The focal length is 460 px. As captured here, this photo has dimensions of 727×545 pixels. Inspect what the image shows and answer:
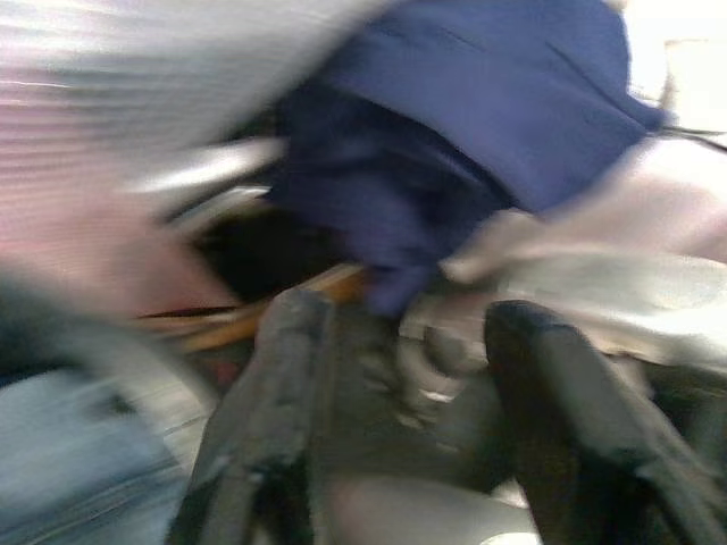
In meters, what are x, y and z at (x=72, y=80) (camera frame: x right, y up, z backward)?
(-0.104, 0.068, -0.162)

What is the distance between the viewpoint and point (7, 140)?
0.556 feet

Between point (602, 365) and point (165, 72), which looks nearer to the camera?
point (602, 365)

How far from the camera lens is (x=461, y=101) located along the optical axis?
21.0 centimetres

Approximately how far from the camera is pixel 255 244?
869mm

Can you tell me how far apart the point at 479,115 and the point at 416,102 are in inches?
1.17

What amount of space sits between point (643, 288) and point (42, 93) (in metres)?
0.363

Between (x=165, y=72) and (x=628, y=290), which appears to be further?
(x=628, y=290)

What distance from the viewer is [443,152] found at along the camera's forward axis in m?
0.217

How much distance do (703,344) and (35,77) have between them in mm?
383

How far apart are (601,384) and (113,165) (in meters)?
0.225

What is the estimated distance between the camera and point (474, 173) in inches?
8.46

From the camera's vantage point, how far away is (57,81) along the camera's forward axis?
0.524 feet

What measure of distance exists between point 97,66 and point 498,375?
0.552ft

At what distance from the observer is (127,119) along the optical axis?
193 mm

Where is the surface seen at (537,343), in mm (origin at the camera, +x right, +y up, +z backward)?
(28, -12, -76)

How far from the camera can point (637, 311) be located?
0.323m

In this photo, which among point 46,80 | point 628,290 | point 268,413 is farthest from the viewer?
point 628,290

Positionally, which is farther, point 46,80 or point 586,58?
point 586,58

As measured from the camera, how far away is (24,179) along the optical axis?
192 millimetres

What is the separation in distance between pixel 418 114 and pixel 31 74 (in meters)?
0.146

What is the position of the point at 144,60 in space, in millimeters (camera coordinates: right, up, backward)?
(-81, 77, -168)

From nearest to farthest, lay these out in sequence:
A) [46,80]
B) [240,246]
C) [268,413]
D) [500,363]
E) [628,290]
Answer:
[268,413], [500,363], [46,80], [628,290], [240,246]
